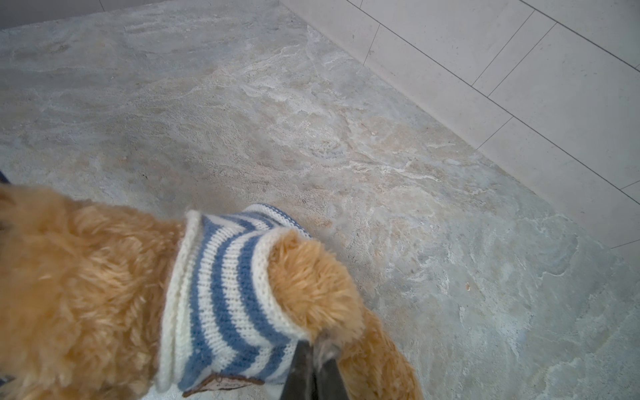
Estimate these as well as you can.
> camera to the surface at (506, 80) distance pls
It's roughly 42.3 centimeters from the lens.
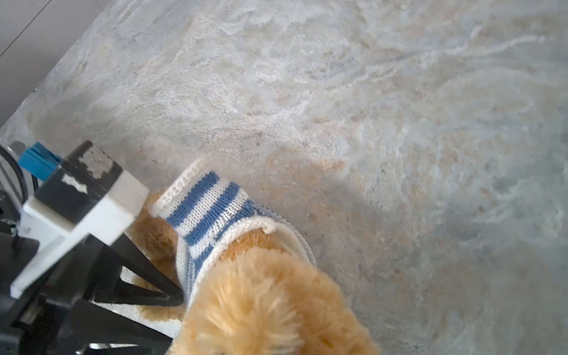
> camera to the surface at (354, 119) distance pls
It's roughly 33.2 centimeters from the lens.
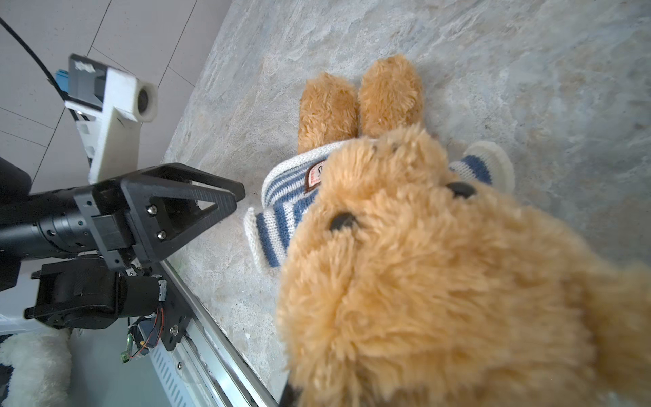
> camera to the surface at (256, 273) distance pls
It's roughly 32.3 centimeters from the lens.
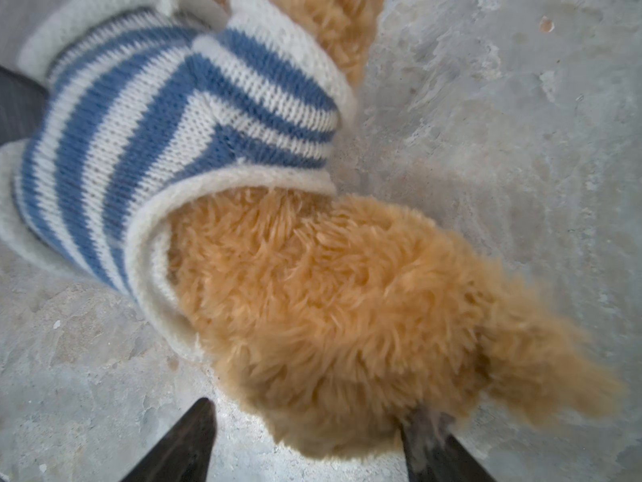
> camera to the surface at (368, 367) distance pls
It's roughly 8.1 centimeters from the lens.
